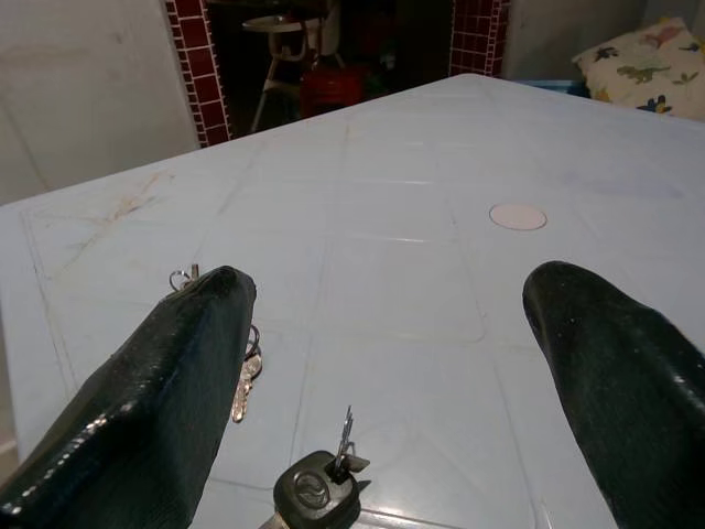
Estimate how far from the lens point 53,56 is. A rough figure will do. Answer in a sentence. Point 53,56 has a depth from the camera of 78 cm.
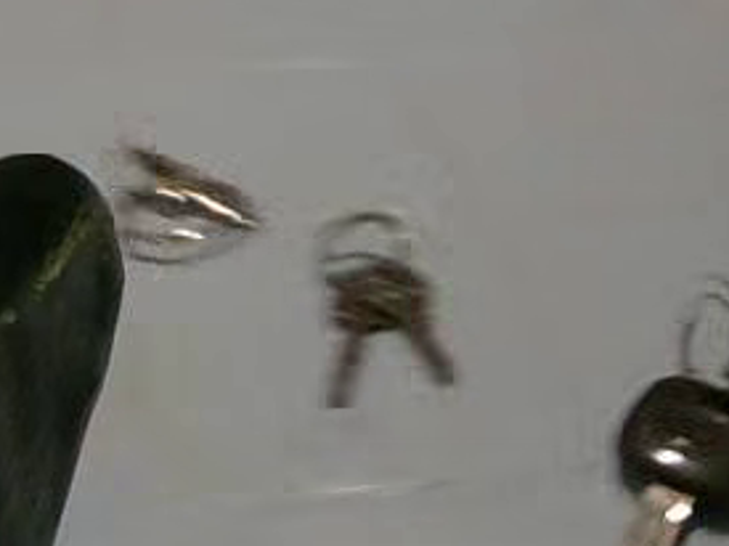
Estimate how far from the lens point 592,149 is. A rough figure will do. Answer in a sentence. Point 592,149 has a depth from the camera of 38 cm.
